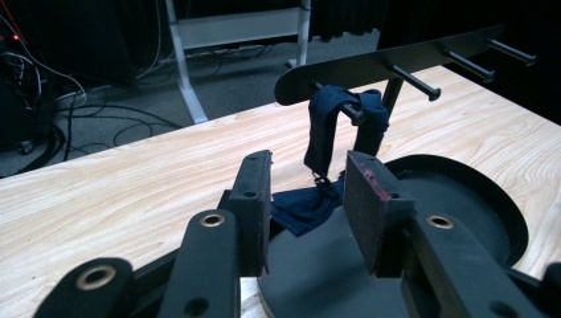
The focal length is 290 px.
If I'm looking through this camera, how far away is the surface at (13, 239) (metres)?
about 0.293 m
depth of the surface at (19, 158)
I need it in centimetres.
about 123.2 cm
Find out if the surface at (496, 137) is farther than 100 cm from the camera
no
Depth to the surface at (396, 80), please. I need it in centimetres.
about 22.9 cm
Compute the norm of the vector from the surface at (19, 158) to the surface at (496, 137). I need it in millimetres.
about 1666 mm
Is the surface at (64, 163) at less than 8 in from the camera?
no
